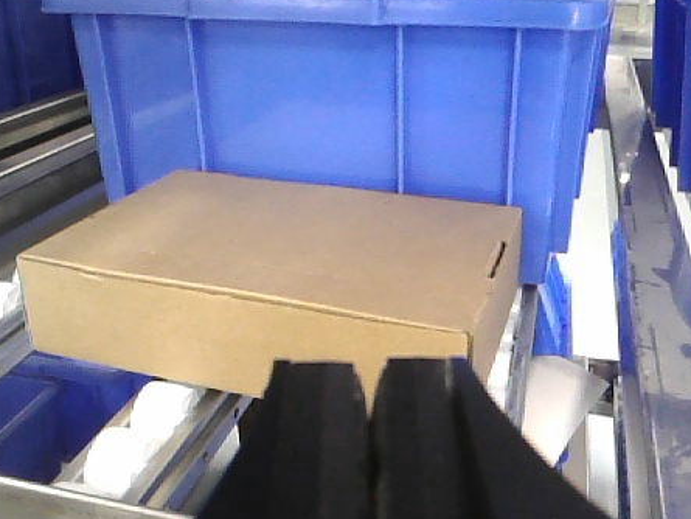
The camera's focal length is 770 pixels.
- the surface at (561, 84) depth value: 41 centimetres
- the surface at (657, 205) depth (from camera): 53 centimetres
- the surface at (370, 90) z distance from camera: 45 centimetres
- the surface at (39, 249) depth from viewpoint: 39 centimetres
